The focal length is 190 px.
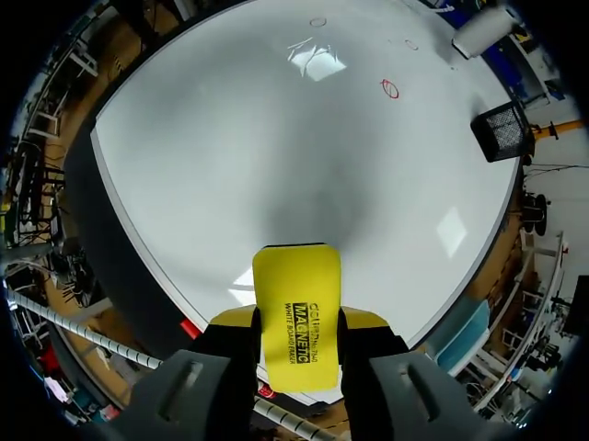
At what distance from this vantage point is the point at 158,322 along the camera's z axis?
0.169 metres

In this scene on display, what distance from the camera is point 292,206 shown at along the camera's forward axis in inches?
6.84

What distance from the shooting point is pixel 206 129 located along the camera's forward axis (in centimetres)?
16.5

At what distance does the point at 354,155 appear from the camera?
175 mm

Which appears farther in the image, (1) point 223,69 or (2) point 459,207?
(2) point 459,207

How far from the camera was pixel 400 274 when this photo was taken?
184 millimetres

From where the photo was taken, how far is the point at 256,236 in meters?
0.173

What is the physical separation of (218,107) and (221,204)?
10.7cm

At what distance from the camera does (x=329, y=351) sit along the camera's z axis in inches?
3.57

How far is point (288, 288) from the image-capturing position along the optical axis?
9.3 cm

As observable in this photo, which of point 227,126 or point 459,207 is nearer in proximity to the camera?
point 227,126

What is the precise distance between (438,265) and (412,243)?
5.5cm

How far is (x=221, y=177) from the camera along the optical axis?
0.168m

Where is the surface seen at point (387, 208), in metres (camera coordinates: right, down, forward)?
(0.088, -0.017, 0.180)

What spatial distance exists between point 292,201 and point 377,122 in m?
0.127

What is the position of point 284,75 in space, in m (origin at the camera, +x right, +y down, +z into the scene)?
(-0.016, -0.165, 0.167)

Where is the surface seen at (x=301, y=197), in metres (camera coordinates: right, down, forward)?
(0.002, -0.024, 0.174)

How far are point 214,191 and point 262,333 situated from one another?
5.20 inches

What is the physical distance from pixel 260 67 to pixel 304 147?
0.119 metres

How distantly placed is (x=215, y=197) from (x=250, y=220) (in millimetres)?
41
